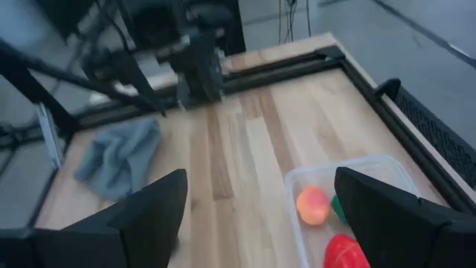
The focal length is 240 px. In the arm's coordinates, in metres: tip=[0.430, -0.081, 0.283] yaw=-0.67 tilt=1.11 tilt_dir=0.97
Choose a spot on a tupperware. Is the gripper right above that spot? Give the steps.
Tupperware: at (315, 237)
Where the gripper would land: below the image
Offset right in the image ≈ 0.064 m
Offset up in the image ≈ 0.074 m
Image right, in the arm's axes = (cos(yaw), sin(yaw)) = (cos(-0.67), sin(-0.67)) = (0.784, -0.621)
Image up, in the arm's axes = (-sin(yaw), cos(yaw)) = (0.621, 0.784)
Move = offset right · image right + offset up · image up = 0.064 · (0.784, -0.621) + 0.074 · (0.621, 0.784) = (0.096, 0.018) m
Target = tip + move = (0.430, -0.081) + (0.096, 0.018) = (0.526, -0.063) m
Length of the move = √(0.096² + 0.018²) = 0.098 m
Lined up (within 0.02 m)? 0.098 ≥ 0.02, so no
